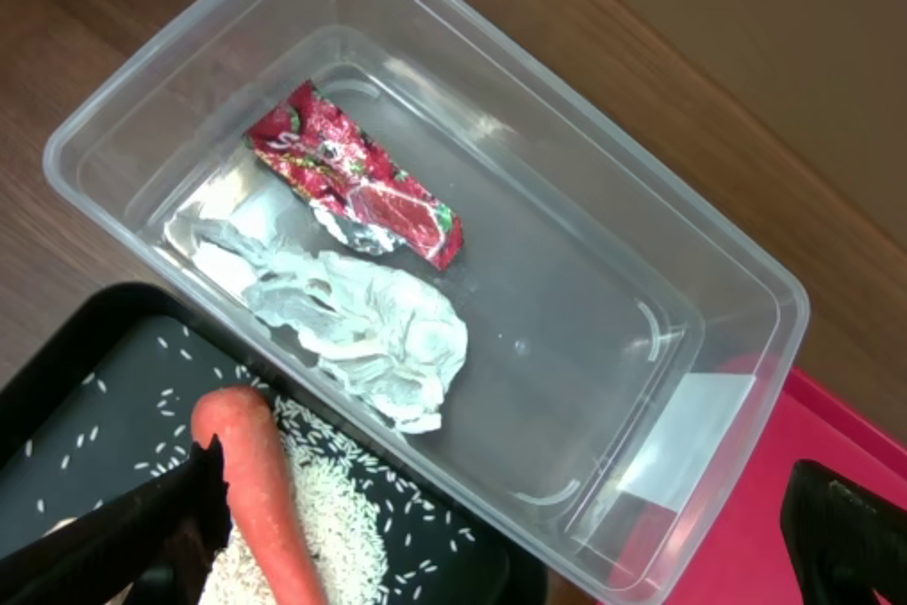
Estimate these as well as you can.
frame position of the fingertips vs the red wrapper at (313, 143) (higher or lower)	lower
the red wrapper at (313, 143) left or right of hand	left
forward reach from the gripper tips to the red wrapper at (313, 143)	27.6 cm
